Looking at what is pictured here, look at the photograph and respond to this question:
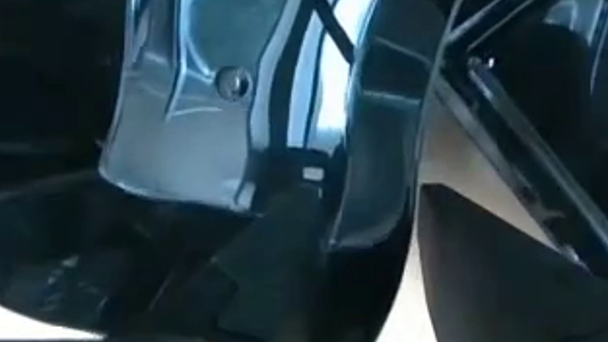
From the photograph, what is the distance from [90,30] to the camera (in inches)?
4.83

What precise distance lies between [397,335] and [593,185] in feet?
0.156

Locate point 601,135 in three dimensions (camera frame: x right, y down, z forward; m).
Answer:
(0.052, -0.006, 0.109)

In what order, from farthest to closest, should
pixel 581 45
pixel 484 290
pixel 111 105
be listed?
pixel 111 105, pixel 581 45, pixel 484 290

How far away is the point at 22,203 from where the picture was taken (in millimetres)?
120

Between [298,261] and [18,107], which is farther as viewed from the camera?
[18,107]

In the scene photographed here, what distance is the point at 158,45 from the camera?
12.6 centimetres

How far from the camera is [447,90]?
0.115 metres

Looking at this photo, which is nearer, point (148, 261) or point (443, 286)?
point (443, 286)

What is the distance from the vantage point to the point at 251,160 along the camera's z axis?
0.405 ft

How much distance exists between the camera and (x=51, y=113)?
12.2cm

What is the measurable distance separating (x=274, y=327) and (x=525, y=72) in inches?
2.82

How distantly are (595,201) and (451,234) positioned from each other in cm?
3.8

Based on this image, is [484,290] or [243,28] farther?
[243,28]

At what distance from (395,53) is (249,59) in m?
0.029

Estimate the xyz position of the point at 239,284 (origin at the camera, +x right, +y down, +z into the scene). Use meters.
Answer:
(-0.007, 0.012, 0.071)

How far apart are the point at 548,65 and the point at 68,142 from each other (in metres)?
0.093

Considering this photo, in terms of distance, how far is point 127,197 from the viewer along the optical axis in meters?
0.129

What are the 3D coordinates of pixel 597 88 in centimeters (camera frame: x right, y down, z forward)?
(5.1, -1.4, 10.8)

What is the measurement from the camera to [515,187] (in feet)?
0.376

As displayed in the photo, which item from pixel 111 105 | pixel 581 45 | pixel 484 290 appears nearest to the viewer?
pixel 484 290

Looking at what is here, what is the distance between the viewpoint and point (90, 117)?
0.416ft

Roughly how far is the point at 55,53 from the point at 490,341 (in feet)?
0.305
